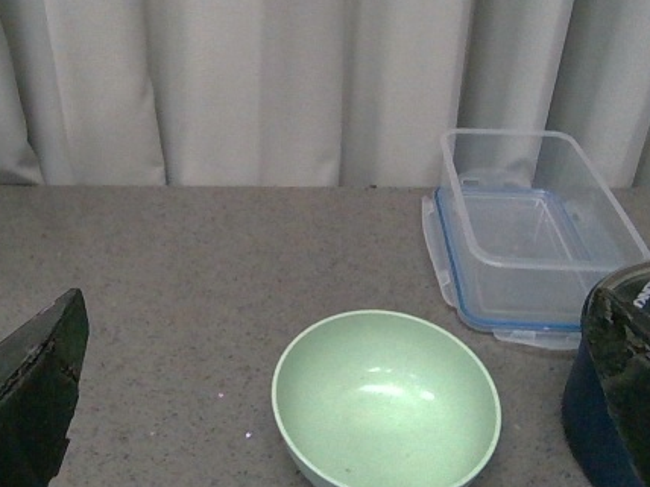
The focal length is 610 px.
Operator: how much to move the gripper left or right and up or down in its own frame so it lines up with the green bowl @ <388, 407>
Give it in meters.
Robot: Right by 0.068 m, then down by 0.277 m.
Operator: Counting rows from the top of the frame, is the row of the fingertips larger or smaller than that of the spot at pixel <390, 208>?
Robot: Larger.
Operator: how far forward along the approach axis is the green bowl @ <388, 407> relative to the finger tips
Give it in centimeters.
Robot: About 19.8 cm.
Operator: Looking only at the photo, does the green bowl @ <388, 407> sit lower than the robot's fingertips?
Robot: Yes.
